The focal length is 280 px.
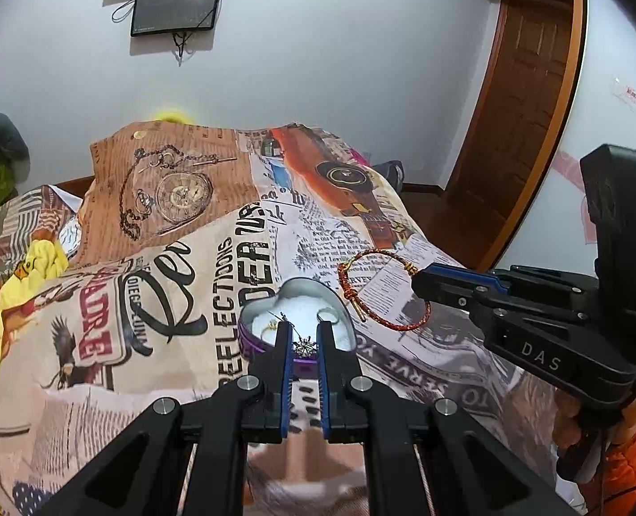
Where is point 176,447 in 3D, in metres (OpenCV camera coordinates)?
(-0.037, 0.050, 0.052)

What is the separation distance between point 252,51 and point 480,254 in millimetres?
1836

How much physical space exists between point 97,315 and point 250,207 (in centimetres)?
28.6

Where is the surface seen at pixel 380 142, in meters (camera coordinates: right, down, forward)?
(0.432, -0.784, 1.722)

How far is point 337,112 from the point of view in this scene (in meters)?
1.461

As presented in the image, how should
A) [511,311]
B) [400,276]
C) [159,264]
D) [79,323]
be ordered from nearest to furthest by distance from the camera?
[511,311] → [79,323] → [159,264] → [400,276]

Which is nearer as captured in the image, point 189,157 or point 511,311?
point 511,311

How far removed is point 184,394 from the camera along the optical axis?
178mm

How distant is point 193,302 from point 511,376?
1.187 ft

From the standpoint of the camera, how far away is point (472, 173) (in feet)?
5.968

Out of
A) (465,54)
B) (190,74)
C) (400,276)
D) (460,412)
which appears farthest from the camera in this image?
(465,54)

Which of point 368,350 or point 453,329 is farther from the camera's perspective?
point 453,329

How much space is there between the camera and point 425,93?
1.545 meters

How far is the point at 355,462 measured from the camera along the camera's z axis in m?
0.149

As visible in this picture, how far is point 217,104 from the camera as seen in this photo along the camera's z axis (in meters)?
1.171

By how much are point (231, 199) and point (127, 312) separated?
329 millimetres

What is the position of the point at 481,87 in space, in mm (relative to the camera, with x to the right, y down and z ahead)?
(1274, -1317, 1531)

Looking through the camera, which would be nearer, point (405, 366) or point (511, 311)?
point (511, 311)

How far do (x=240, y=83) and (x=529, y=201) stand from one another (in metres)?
1.484

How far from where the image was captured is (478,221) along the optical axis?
6.008ft

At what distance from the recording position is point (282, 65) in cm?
115.0

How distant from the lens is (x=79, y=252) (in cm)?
40.3

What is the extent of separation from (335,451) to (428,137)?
7.033ft
